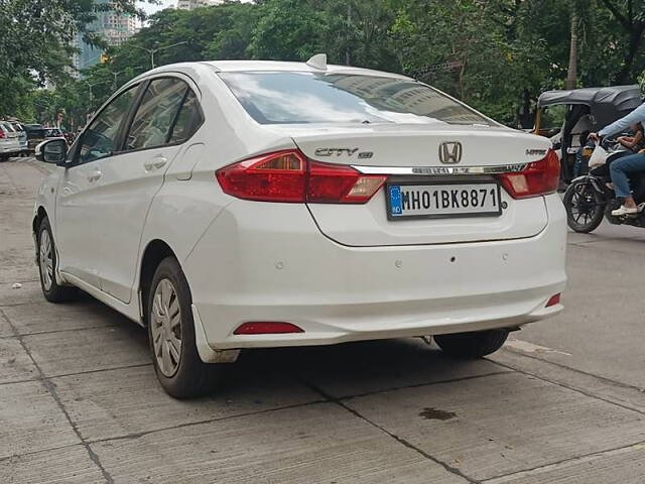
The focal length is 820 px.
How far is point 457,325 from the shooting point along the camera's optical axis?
3596mm

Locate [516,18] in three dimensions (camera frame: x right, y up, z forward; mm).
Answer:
(6538, 7522, 27781)

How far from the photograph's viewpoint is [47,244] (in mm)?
6289

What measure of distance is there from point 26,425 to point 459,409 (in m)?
1.94

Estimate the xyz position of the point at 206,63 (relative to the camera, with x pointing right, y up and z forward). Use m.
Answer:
(-0.63, 0.96, 4.45)

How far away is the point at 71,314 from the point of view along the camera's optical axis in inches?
234

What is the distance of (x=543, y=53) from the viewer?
2727cm

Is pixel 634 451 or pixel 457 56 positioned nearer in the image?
pixel 634 451

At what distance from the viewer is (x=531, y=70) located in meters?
27.3

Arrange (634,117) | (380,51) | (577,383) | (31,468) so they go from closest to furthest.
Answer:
(31,468) → (577,383) → (634,117) → (380,51)

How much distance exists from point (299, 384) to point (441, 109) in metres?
1.60

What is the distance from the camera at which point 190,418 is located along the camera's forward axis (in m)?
3.69

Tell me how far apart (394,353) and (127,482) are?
2.11 m

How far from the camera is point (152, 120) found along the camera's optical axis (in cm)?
455

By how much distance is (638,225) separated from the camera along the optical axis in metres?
9.37

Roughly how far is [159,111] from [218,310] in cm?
150

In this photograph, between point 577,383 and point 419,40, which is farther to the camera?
point 419,40

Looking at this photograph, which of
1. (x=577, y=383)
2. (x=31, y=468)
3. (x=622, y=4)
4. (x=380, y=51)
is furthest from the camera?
(x=380, y=51)

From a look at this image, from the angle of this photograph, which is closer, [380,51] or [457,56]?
[457,56]

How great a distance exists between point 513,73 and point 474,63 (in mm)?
1316

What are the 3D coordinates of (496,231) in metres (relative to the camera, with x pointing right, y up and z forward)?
(0.78, 0.05, 3.71)

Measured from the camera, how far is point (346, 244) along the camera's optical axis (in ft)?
11.1

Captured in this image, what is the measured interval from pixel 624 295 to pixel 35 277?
5108 mm
